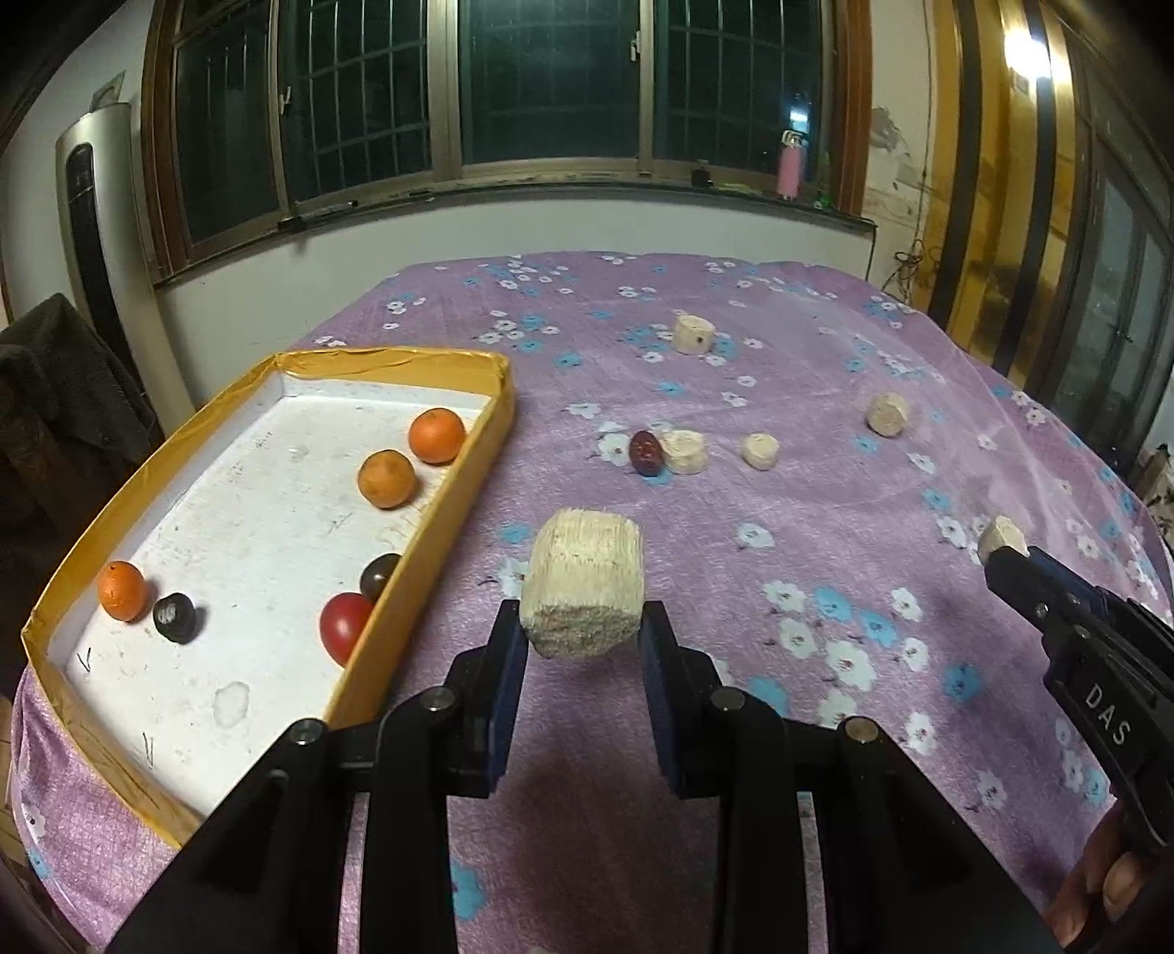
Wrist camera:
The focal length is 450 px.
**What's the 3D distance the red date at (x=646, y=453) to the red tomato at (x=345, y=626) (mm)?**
~173 millimeters

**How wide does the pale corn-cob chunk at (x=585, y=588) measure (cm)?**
3.1 centimeters or so.

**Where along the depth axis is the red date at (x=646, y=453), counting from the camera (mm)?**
Maybe 245 millimeters.

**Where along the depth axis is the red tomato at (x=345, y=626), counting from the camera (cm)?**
Close to 14.5 centimeters.

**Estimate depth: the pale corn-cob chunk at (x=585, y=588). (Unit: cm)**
About 10.6 centimeters from the camera.

